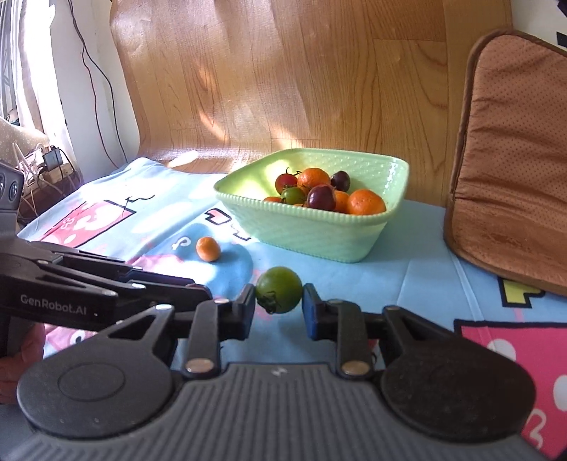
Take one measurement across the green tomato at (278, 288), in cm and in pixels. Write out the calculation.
True span ≈ 2.6 cm
Edges: (278, 266), (280, 313)
Span in the image = √((280 − 278)² + (313 − 266)²) = 47 px
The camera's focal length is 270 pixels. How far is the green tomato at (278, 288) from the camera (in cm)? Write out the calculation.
Distance = focal length × true span ÷ span in the image = 270 × 2.6 ÷ 47 = 14.9 cm
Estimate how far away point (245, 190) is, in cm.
29.3
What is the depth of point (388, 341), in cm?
7.5
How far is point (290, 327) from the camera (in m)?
0.164
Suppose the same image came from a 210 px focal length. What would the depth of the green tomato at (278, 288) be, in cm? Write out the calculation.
Distance = focal length × true span ÷ span in the image = 210 × 2.6 ÷ 47 = 11.6 cm
